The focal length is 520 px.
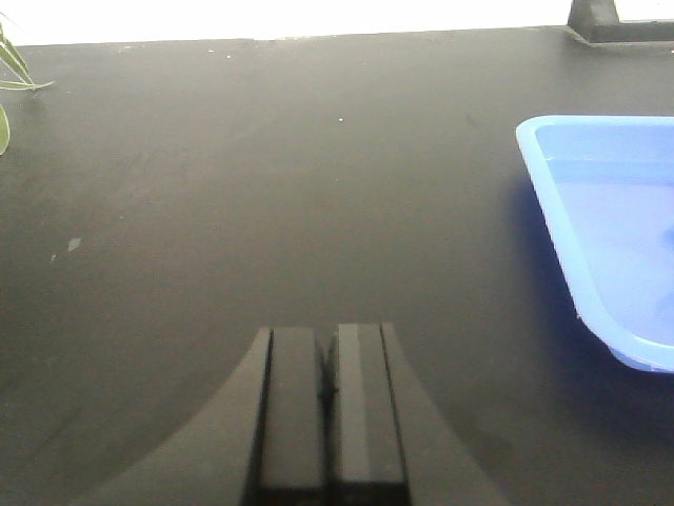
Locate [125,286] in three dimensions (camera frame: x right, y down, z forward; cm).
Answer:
(-12.6, 3.4, 32.8)

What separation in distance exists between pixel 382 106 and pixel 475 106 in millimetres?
92

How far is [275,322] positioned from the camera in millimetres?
298

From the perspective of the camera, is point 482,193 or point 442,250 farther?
point 482,193

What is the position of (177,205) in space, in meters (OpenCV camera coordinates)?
(-0.115, -0.020, 0.402)

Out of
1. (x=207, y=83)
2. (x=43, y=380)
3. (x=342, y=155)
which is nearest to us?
(x=43, y=380)

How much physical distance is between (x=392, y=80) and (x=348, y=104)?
8.3 centimetres

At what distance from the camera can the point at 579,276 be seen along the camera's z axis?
269mm

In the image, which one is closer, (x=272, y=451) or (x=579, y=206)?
(x=272, y=451)

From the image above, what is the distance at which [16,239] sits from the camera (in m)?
0.373

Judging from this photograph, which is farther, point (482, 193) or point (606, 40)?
point (606, 40)

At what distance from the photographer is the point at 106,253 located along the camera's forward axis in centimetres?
35.6

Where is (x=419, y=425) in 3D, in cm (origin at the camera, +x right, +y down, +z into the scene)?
(1.4, 3.0, 8.1)

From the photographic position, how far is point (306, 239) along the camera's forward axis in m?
0.360

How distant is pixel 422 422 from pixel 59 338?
27.0cm

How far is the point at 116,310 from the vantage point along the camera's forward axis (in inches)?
12.24

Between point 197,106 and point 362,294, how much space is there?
33.7 centimetres

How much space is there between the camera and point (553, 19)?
74.5cm

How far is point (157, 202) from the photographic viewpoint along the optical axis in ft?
1.328

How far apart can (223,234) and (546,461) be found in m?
0.239

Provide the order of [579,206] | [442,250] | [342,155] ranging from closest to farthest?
[442,250] → [579,206] → [342,155]

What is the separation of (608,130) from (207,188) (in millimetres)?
318

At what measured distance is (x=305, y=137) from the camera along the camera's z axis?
1.600 feet
